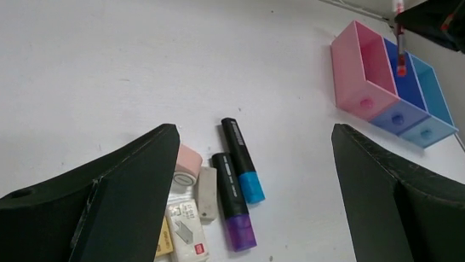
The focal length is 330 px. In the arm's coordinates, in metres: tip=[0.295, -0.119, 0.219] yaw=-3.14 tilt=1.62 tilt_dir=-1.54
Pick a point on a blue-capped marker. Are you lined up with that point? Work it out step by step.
Blue-capped marker: pixel (246, 174)
Going straight down, the gripper lands at: (136, 253)
Gap right in the picture ≈ 0.093 m
Gap up in the picture ≈ 0.093 m
Picture right, in the arm's axes = (cos(yaw), sin(yaw)) = (cos(-3.14), sin(-3.14)) = (-1.000, -0.002)
Picture up, in the arm's axes = (-sin(yaw), cos(yaw)) = (0.002, -1.000)
Move = gap right × picture right + gap up × picture up = 0.093 × (-1.000, -0.002) + 0.093 × (0.002, -1.000) = (-0.093, -0.093) m
Goal = tip + move = (0.295, -0.119) + (-0.093, -0.093) = (0.202, -0.212) m
Distance to move = √((-0.093)² + (-0.093)²) = 0.132 m
Lined up (within 0.02 m)? 0.132 ≥ 0.02, so no
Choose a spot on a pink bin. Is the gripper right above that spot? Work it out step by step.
Pink bin: pixel (365, 92)
Going straight down, the gripper lands at: (136, 253)
Gap right in the picture ≈ 0.279 m
Gap up in the picture ≈ 0.269 m
Picture right, in the arm's axes = (cos(yaw), sin(yaw)) = (cos(-3.14), sin(-3.14)) = (-1.000, -0.002)
Picture up, in the arm's axes = (-sin(yaw), cos(yaw)) = (0.002, -1.000)
Move = gap right × picture right + gap up × picture up = 0.279 × (-1.000, -0.002) + 0.269 × (0.002, -1.000) = (-0.278, -0.270) m
Goal = tip + move = (0.295, -0.119) + (-0.278, -0.270) = (0.017, -0.389) m
Distance to move = √((-0.278)² + (-0.270)²) = 0.388 m
Lined up (within 0.02 m)? 0.388 ≥ 0.02, so no
